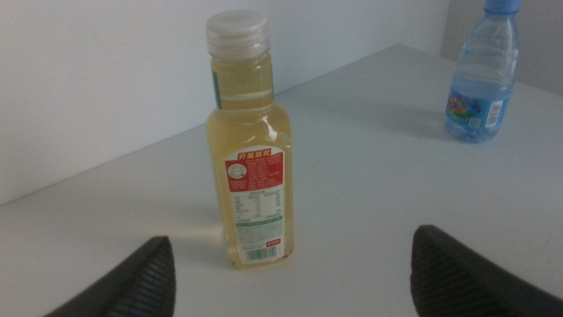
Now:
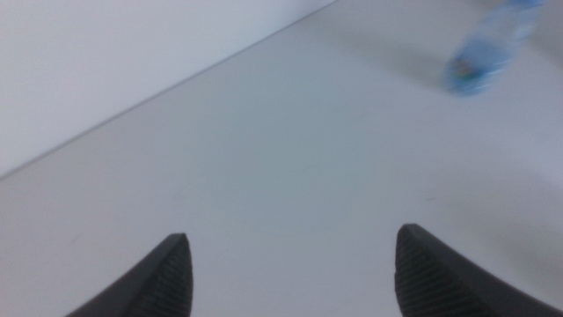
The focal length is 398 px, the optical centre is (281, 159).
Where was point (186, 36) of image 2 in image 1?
[114, 76]
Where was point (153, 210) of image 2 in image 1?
[39, 263]
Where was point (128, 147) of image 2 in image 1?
[42, 201]
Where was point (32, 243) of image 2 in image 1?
out of view
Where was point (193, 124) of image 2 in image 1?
[125, 177]
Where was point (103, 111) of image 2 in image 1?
[15, 156]
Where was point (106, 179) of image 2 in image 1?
[1, 231]
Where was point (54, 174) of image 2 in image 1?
out of view
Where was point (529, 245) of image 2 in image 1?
[557, 295]
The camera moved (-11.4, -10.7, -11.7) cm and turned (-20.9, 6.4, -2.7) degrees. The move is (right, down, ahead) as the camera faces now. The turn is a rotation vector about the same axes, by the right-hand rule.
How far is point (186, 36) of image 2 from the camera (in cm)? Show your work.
Same point in image 1: (114, 76)
Lens distortion: small
Corrected for the turn = (114, 76) rotated by (20.9, -6.4, 2.7) degrees = (32, -120)
Shift in y = -120 - 36 = -156 px
Pixels from centre = -120 - 159 = -279 px
Depth = (focal length × move down - pixels from centre × move ahead) / shift = (398 × (-10.7) - (-279) × (-11.7)) / (-156) = (-4258.6 - 3264.3) / (-156) = -7522.9 / (-156) = 48.2 cm
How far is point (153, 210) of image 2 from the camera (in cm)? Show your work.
Same point in image 1: (39, 263)
Lens distortion: small
Corrected for the turn = (39, 263) rotated by (20.9, -6.4, 2.7) degrees = (-22, 104)
Shift in x = -22 - 153 = -175 px
Pixels from centre = -22 - 281 = -303 px
Depth = (focal length × move right - pixels from centre × move ahead) / shift = (398 × (-11.4) - (-303) × (-11.7)) / (-175) = (-4537.2 - 3545.1) / (-175) = -8082.3 / (-175) = 46.2 cm
